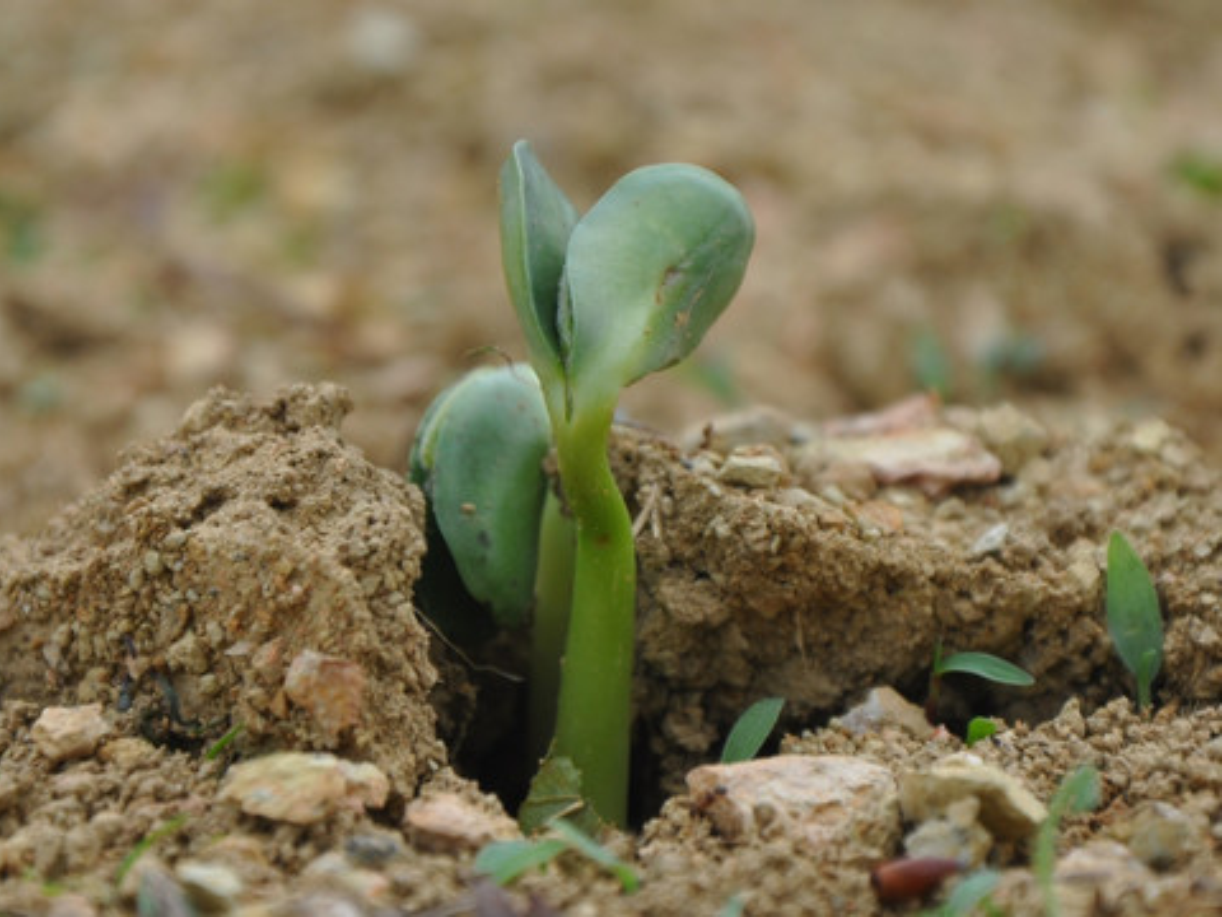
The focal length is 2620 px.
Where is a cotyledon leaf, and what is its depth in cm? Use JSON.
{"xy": [487, 482], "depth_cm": 22.6}
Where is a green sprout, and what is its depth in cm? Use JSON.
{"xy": [574, 378], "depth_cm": 20.7}
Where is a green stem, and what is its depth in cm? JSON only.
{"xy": [594, 615], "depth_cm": 21.9}
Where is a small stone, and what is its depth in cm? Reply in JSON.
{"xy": [803, 803], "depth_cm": 20.4}
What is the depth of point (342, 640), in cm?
20.7
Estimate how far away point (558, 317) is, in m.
0.208
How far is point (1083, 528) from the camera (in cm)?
24.4
